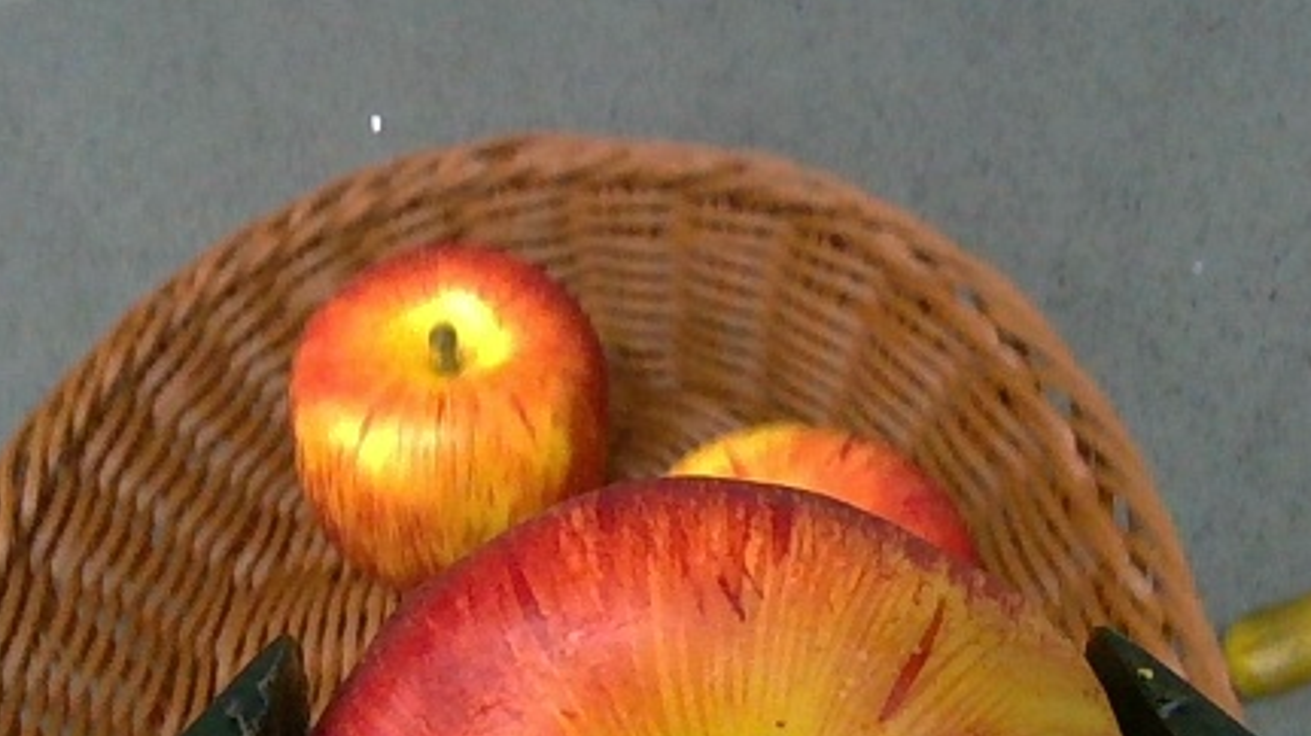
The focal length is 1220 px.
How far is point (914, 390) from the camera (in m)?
0.268
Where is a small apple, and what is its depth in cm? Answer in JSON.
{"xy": [448, 378], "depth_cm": 24.1}
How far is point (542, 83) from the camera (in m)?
0.432
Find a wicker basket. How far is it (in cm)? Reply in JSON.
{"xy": [138, 539], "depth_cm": 27.6}
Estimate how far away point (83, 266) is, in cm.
40.1
